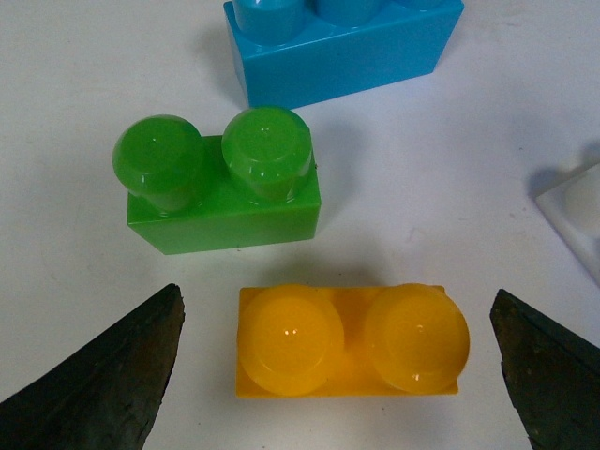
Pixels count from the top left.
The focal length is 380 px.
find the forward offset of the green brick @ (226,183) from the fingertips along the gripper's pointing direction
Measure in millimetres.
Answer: 33 mm
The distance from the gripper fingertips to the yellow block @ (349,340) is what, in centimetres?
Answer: 1.2 cm
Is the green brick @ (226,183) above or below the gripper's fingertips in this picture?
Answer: above
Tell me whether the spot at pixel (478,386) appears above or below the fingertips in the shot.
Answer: below
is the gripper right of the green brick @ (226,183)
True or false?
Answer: true
